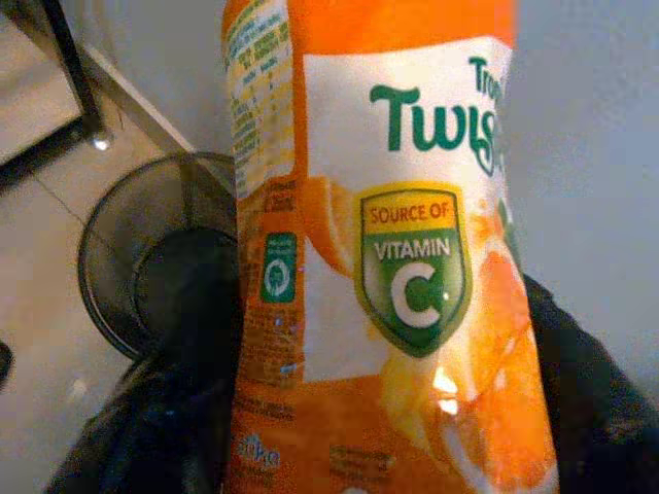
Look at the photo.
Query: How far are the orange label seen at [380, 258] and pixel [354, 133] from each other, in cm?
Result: 2 cm
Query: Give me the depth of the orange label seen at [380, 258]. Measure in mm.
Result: 58 mm
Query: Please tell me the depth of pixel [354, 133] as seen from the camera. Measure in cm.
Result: 6 cm
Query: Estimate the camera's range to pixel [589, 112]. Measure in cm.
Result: 21 cm
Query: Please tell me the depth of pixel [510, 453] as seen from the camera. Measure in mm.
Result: 56 mm
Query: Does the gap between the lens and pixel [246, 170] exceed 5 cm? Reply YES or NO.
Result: YES
